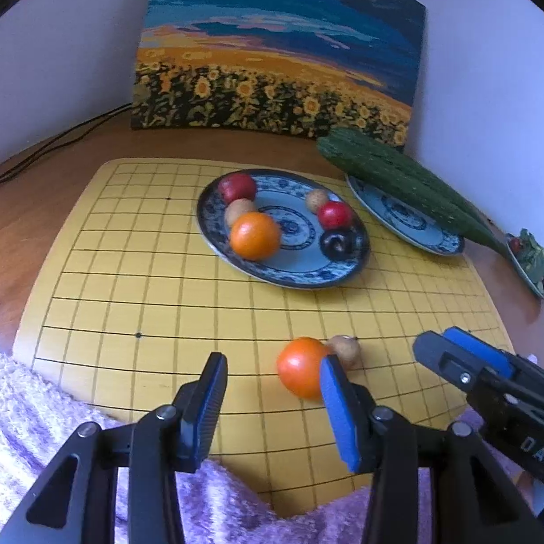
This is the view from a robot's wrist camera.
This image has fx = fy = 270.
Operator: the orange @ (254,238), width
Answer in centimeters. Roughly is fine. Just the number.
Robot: 3
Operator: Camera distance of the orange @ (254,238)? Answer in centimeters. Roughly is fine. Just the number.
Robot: 17
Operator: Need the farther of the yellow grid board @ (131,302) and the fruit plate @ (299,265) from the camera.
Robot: fruit plate
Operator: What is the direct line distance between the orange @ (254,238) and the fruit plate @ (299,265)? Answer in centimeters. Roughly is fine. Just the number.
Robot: 5
